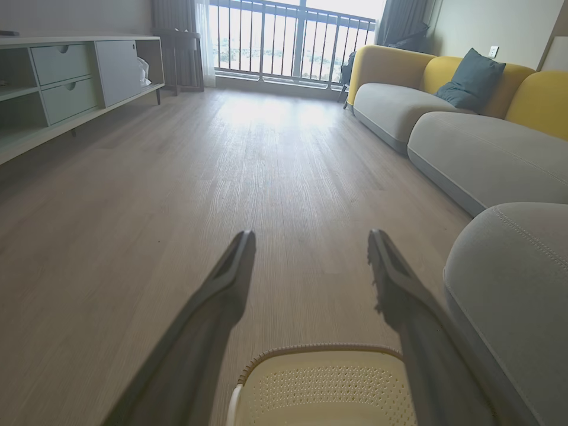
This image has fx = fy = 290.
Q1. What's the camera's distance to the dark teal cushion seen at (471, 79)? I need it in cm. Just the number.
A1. 160.8

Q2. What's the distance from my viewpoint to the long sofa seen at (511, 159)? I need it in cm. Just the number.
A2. 93.4

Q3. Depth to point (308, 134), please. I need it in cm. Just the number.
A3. 201.4

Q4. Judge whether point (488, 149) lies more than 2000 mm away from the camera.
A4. No

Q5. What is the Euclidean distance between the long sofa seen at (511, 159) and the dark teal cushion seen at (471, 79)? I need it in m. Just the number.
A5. 0.978

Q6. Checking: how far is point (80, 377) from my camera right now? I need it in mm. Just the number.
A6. 586

